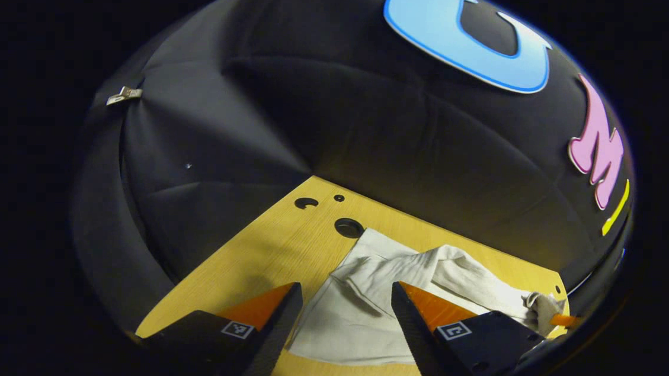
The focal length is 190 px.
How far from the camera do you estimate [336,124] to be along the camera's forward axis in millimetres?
330

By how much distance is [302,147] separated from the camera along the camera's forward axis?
0.401 meters

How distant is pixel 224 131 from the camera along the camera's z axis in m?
0.352

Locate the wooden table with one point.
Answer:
[248, 257]

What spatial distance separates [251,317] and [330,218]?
0.886ft

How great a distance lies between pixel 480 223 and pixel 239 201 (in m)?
0.588

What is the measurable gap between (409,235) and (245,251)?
30.3 cm

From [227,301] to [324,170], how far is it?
35.4cm

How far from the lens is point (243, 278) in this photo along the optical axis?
0.628 feet

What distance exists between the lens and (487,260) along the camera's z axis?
32.1 cm

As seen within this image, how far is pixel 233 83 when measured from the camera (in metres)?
0.297

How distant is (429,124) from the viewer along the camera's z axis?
10.04 inches

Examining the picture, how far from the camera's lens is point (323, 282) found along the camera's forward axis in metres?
0.218

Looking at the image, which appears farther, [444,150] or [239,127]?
[239,127]

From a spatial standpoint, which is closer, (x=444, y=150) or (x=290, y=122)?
(x=444, y=150)

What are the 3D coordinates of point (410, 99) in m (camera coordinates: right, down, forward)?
(0.111, -0.154, 0.241)

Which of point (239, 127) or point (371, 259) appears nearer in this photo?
point (371, 259)

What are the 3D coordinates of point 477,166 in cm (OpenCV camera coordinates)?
(24.5, -4.9, 25.9)
